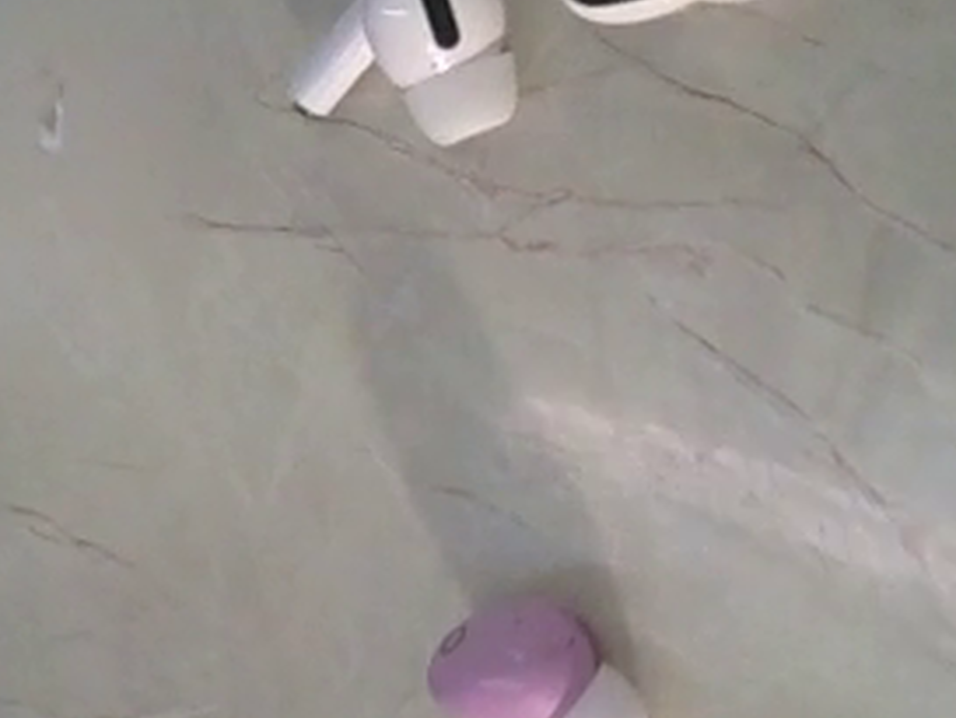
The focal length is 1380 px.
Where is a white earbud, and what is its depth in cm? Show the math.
Location: (425, 22)
Edges: (358, 5), (505, 118)
Size in pixels = sqrt((505 - 358)^2 + (118 - 5)^2) = 185 px
Real size ≈ 2.0 cm
Distance = focal length * real size / size in pixels = 1380 * 2.0 / 185 = 14.9 cm
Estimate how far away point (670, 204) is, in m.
0.147
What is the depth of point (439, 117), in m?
0.152
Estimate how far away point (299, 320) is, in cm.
18.8
